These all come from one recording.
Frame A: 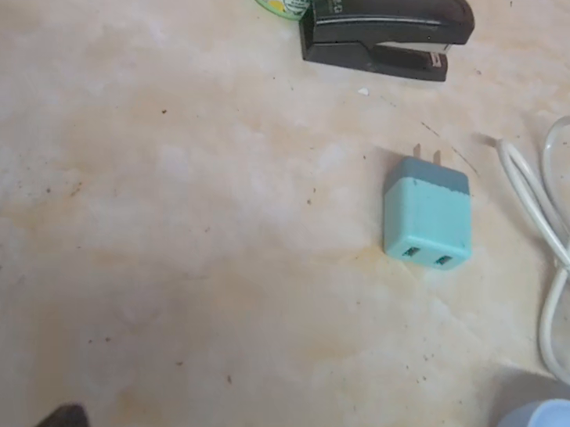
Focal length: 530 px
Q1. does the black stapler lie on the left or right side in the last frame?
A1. right

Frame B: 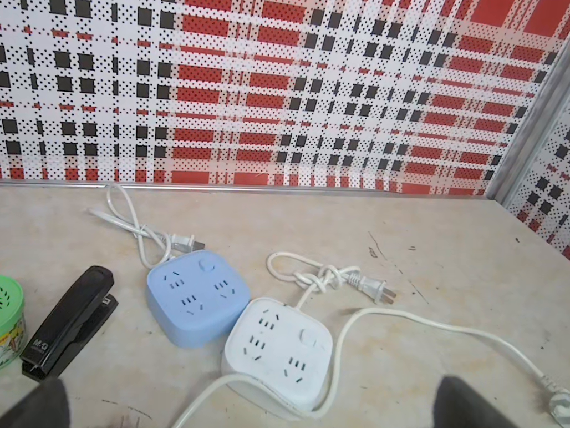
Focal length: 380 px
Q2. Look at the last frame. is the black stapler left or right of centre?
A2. left

